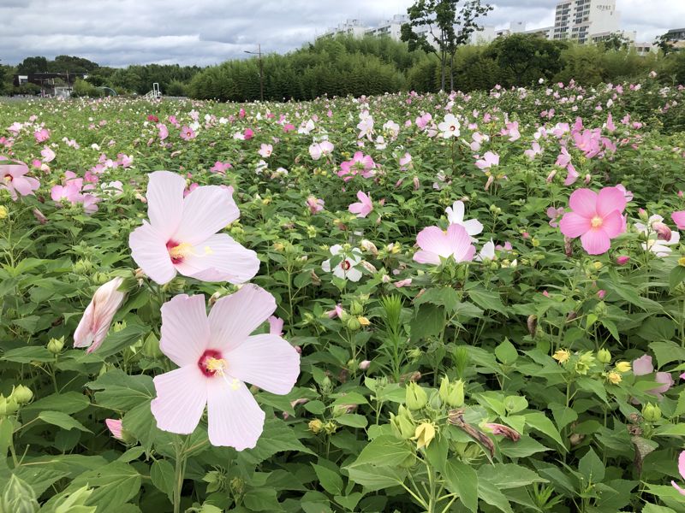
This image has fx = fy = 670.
### Give me the range from the camera to the flower with red center at [221, 367].
A. 393 mm
B. 104 mm
C. 762 mm
D. 202 mm
C

### How far does point [253, 344] lie from the point of view of this shot?
A. 775 mm
B. 253 mm
C. 145 mm
D. 443 mm
A

### Could you tell me how far apart the flower with red center at [221, 367] and the light pink flower petal at [220, 261] really are?
A. 73 mm
B. 125 mm
B

### Distance of point [181, 307] from the lens?
A. 86 mm
B. 354 mm
C. 174 mm
D. 719 mm
D

